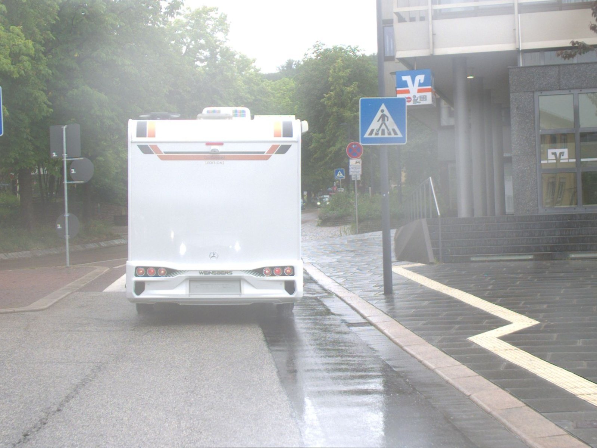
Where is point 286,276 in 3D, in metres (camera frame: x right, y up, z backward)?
(-0.14, -0.63, -15.51)

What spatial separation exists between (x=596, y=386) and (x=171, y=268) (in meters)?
6.92

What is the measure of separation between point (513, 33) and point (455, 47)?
1.71 metres

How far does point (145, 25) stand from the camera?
139 feet

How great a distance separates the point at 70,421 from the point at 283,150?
23.9 ft

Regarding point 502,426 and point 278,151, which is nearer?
point 502,426

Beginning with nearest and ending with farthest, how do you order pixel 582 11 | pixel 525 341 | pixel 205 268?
pixel 525 341 → pixel 205 268 → pixel 582 11

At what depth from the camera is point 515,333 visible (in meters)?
14.2

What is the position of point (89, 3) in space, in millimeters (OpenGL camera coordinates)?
(-6653, 6954, -40569)

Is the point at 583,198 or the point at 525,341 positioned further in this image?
the point at 583,198

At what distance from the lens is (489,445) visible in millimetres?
8227

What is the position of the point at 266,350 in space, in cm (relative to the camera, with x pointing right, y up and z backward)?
(-34, -133, -1358)

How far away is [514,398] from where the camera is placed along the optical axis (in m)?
9.84

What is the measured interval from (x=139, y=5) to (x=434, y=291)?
78.3 ft

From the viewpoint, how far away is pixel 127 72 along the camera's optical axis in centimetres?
4223

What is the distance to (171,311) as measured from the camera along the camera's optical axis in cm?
1574

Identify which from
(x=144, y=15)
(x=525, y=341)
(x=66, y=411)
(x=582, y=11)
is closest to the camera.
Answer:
(x=66, y=411)

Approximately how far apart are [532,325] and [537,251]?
11.7m

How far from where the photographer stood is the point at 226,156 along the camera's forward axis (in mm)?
15857

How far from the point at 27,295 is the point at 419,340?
888 centimetres

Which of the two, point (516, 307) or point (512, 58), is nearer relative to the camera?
point (516, 307)

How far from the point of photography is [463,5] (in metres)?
37.5

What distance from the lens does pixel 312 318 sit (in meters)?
16.4
